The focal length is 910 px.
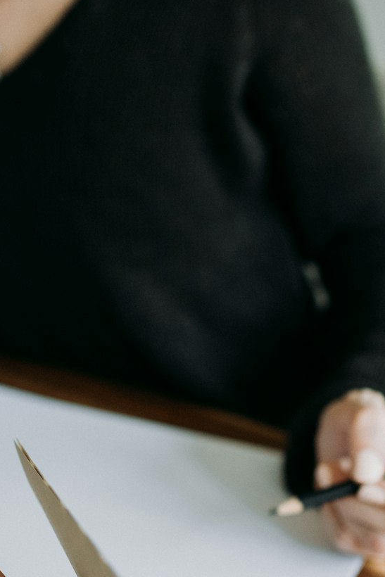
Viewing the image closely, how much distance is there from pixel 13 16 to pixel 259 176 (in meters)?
0.26

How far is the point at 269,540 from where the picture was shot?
0.54 meters

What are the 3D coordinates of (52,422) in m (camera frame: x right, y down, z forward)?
(-0.11, 0.10, 0.68)

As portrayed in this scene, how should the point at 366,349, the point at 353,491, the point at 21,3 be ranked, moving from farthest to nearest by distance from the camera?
the point at 21,3 → the point at 366,349 → the point at 353,491

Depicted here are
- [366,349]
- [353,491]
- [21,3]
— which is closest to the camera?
[353,491]

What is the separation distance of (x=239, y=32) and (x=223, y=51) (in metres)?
0.02

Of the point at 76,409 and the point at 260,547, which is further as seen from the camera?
the point at 76,409

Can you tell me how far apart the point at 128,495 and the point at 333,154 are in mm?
343

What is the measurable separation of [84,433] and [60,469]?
5 cm

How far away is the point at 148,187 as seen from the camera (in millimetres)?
813

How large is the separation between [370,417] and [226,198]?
0.34m

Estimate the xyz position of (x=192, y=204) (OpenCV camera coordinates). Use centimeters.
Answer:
(0, -7, 82)

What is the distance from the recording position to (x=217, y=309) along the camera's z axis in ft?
2.82

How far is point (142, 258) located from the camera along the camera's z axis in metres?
0.84

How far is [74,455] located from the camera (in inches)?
25.0

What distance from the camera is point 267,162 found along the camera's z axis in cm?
84

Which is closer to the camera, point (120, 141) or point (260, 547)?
point (260, 547)

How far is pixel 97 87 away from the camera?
0.79m

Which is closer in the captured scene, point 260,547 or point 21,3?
point 260,547

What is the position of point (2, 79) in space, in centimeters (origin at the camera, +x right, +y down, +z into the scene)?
(-16, -18, 80)

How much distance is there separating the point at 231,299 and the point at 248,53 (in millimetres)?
224

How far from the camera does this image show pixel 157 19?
0.78 m

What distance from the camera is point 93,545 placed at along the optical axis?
0.26 meters
